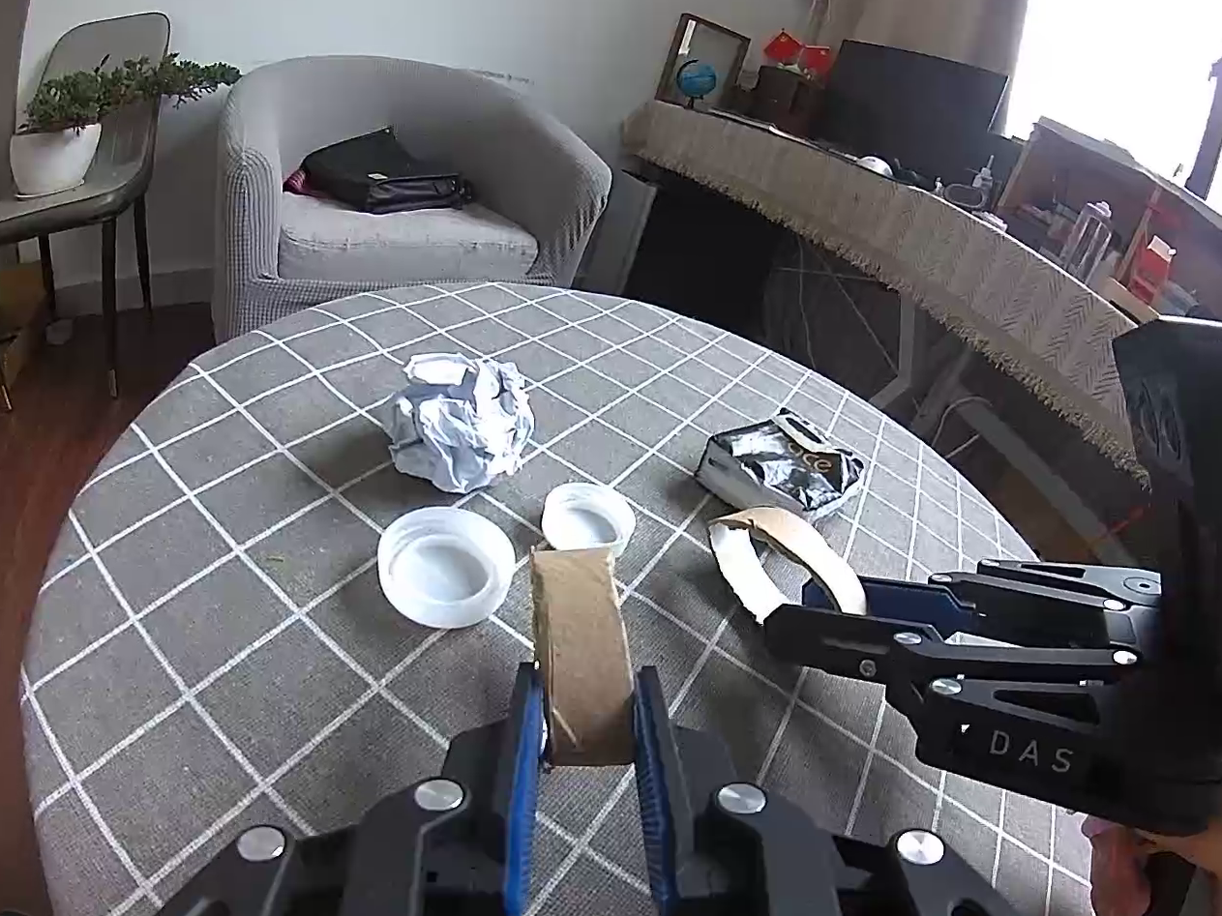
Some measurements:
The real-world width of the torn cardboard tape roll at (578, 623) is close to 18 mm.
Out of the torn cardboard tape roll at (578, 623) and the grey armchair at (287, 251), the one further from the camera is the grey armchair.
